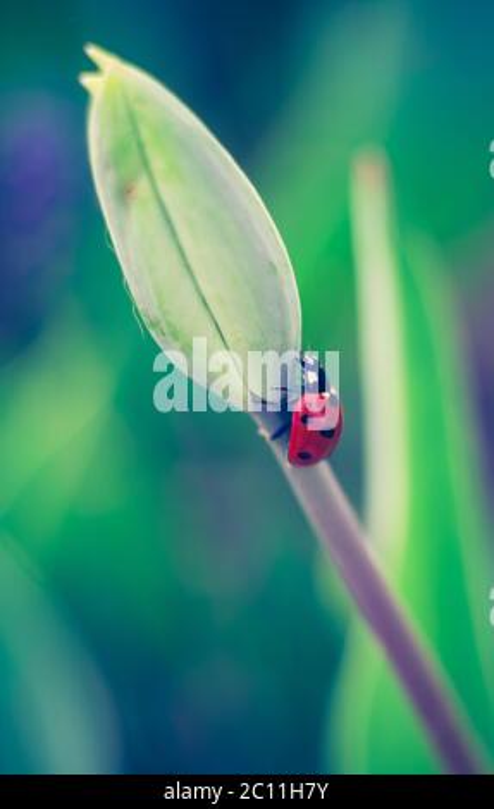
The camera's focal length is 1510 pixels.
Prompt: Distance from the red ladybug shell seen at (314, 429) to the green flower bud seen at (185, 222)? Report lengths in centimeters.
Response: 2.0 centimeters

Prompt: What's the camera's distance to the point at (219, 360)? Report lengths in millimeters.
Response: 105 millimeters

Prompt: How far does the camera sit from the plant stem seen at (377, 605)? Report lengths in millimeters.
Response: 120 millimeters

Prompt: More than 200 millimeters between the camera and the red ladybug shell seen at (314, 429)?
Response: no

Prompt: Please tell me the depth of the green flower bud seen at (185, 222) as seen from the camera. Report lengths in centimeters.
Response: 10.2 centimeters

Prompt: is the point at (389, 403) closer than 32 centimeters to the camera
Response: yes

